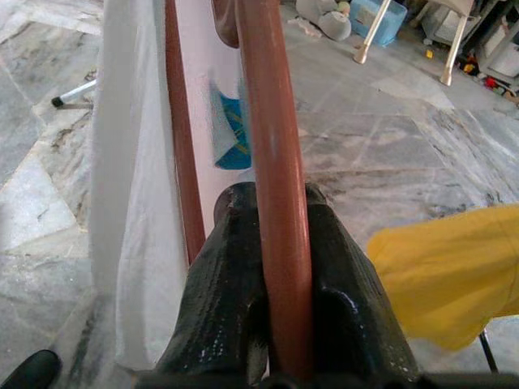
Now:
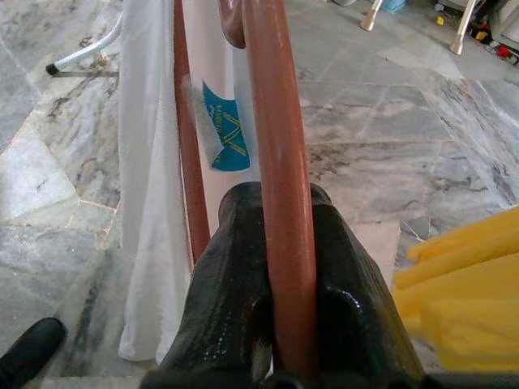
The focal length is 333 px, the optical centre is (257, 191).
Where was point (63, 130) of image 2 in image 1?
[66, 160]
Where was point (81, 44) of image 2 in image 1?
[86, 78]
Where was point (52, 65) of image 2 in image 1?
[57, 98]
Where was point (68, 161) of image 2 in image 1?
[69, 191]
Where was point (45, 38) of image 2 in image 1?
[51, 72]
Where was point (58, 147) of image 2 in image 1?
[60, 177]
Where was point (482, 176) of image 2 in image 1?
[476, 202]
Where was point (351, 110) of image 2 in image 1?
[346, 139]
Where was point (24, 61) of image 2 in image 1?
[31, 94]
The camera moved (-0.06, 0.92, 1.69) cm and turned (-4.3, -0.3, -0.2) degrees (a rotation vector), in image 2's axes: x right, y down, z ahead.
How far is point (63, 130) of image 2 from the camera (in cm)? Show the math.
In image 1: (66, 160)
Lens distortion: small
Corrected for the turn = (66, 160) rotated by (4.3, 0.3, 0.2) degrees = (67, 134)
Shift in x = 67 - 63 = 4 px, too small to triangulate
Estimated depth: about 92.1 cm
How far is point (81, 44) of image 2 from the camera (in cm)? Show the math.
In image 1: (86, 78)
Lens distortion: small
Corrected for the turn = (86, 78) rotated by (4.3, 0.3, 0.2) degrees = (84, 49)
Shift in y = 49 - 44 = 5 px, too small to triangulate
Estimated depth: about 108.9 cm
